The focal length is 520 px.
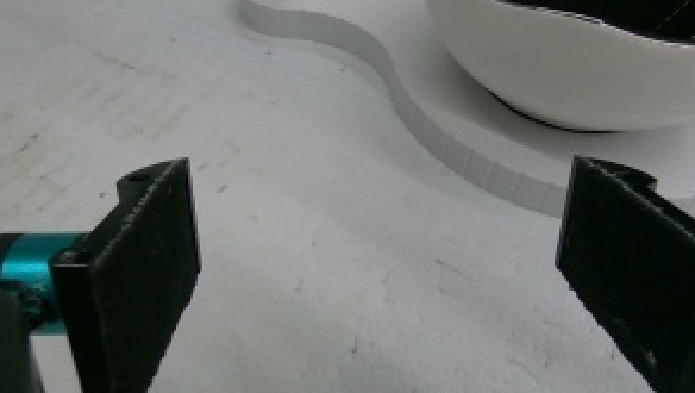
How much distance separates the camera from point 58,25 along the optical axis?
266 millimetres

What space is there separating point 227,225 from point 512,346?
103mm

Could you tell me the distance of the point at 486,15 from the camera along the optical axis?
0.522 ft

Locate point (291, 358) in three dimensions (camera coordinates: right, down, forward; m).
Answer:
(-0.017, 0.048, 0.151)

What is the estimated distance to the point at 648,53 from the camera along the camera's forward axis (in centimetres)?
14.2

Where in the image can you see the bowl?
(605, 65)

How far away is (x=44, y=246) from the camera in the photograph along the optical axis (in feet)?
0.264

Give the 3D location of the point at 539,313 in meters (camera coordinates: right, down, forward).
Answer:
(0.061, 0.037, 0.163)

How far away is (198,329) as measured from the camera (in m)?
0.156

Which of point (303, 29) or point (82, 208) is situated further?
point (303, 29)

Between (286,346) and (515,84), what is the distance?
11.1cm

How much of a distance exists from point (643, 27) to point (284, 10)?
15.8 centimetres

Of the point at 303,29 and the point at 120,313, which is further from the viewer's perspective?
the point at 303,29

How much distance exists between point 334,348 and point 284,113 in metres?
0.110

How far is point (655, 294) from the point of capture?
81 mm

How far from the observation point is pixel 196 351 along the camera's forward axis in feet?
0.498

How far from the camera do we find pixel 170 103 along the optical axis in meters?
0.226

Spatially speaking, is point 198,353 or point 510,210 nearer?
point 198,353
